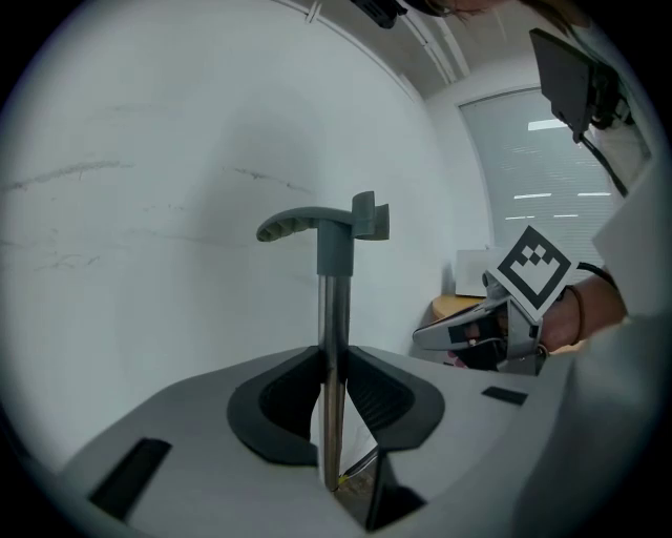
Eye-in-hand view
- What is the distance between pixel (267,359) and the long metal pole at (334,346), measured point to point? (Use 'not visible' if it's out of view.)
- Roughly 40 millimetres.
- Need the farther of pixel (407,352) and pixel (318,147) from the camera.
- Pixel (407,352).
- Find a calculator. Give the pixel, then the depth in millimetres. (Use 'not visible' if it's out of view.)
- not visible
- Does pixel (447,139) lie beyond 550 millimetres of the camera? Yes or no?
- Yes.
